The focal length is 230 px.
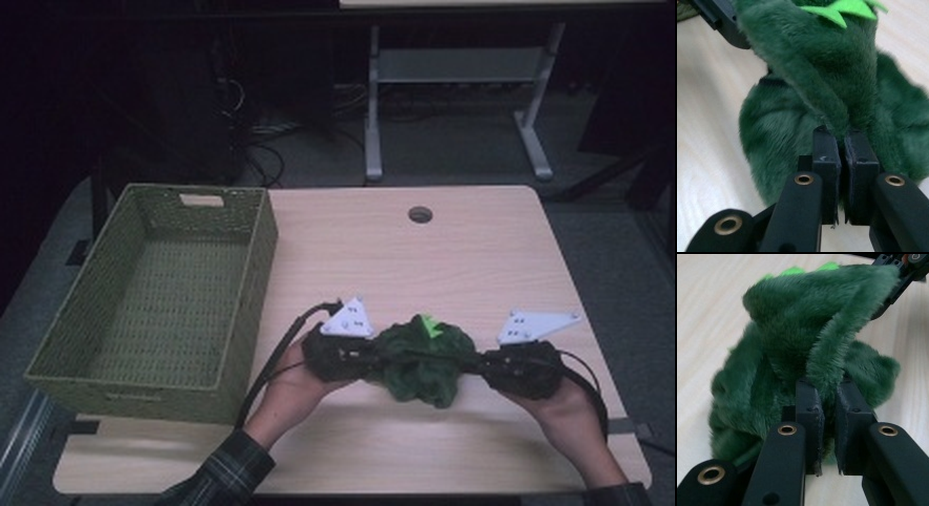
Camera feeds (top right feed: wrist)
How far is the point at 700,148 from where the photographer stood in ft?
0.655

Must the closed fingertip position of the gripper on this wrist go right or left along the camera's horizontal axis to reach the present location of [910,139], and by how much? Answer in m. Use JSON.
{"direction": "right", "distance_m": 0.035}

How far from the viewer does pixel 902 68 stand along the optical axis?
0.225 metres

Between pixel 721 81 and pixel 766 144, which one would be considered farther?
pixel 721 81

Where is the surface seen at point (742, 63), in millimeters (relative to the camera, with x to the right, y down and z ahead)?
(-67, -69, 256)

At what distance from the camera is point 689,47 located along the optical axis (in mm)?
285

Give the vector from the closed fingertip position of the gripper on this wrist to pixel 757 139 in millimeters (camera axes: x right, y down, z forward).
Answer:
(-36, 0, 1)

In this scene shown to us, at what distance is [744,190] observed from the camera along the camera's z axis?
174 millimetres

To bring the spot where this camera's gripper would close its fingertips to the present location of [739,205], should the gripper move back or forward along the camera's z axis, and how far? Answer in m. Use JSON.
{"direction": "forward", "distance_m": 0.056}

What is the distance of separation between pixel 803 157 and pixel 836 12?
57mm

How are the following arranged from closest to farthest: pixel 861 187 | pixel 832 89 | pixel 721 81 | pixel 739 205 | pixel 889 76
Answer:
pixel 861 187
pixel 832 89
pixel 889 76
pixel 739 205
pixel 721 81

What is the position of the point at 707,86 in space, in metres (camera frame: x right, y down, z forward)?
(-0.099, -0.041, 0.242)

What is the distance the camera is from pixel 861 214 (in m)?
0.074

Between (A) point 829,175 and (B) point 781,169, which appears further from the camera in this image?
(B) point 781,169

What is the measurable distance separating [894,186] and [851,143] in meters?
0.024

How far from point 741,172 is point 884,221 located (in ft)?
0.452

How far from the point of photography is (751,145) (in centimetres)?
11.5

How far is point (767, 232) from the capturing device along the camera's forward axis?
1.94 inches

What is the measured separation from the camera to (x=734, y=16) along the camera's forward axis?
0.132 metres

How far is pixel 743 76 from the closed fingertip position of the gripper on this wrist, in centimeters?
16.4

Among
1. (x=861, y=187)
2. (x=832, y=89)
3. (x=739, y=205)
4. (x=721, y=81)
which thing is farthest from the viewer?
(x=721, y=81)

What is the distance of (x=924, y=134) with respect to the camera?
0.102 meters

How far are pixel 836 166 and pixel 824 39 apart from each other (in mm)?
48

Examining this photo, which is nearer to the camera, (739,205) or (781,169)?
(781,169)

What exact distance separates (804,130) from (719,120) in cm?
13.6

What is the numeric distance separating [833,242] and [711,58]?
0.232 meters

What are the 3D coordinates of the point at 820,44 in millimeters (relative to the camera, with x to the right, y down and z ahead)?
(7, -31, 86)
